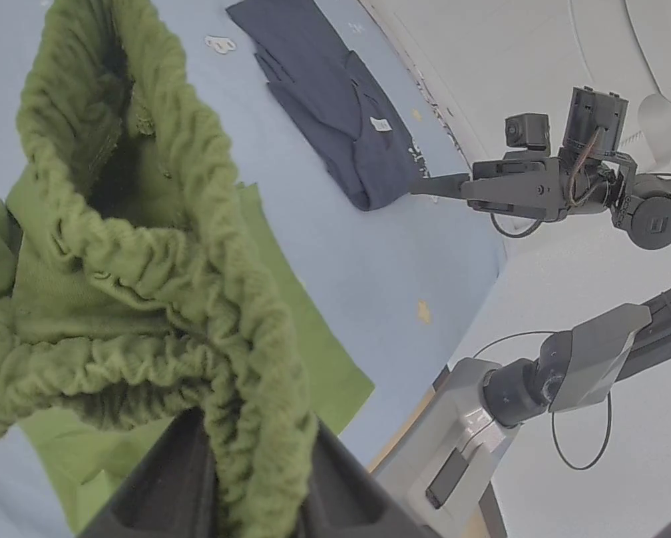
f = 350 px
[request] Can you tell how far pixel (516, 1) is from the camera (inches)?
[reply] 23.3 inches
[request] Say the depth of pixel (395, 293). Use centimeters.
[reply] 48.5 centimeters
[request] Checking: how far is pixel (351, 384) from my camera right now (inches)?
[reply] 15.3 inches
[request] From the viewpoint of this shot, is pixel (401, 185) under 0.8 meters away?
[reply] yes
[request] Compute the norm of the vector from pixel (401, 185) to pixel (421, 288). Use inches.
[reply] 6.2 inches
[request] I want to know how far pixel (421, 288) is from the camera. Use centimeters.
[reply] 52.7 centimeters
